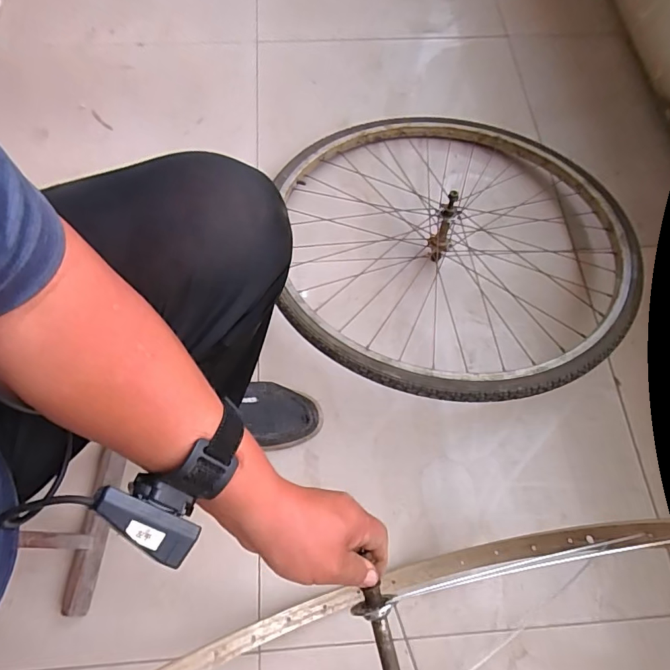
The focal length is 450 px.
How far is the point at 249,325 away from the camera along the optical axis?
0.396 metres

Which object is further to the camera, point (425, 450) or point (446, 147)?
point (446, 147)

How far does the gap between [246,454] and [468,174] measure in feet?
2.482

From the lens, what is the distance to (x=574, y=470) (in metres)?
0.689

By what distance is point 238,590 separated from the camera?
62.9cm

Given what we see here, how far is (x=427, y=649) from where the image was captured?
2.013 ft

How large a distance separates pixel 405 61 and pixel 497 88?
0.223 meters

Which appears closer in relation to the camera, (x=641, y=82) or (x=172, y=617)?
(x=172, y=617)

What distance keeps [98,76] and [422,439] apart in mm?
1038

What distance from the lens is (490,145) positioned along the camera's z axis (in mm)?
858

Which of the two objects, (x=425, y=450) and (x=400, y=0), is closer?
(x=425, y=450)

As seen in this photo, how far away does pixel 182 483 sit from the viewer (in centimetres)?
29.2

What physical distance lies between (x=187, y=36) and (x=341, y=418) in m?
0.971

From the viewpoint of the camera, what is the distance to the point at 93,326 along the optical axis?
25.5cm

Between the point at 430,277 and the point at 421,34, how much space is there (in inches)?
24.52

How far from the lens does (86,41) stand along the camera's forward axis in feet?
3.468

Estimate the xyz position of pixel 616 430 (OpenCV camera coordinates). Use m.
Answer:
(0.444, 0.151, 0.710)

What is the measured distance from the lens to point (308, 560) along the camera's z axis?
319 mm

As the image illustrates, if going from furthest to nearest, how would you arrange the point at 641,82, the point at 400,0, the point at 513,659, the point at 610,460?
the point at 400,0 → the point at 641,82 → the point at 610,460 → the point at 513,659

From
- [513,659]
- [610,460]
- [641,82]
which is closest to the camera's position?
[513,659]

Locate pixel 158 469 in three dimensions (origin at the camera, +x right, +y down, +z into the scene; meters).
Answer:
(-0.115, 0.088, 0.293)

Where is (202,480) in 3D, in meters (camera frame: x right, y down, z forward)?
(-0.086, 0.094, 0.291)

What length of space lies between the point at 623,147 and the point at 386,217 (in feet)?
1.711
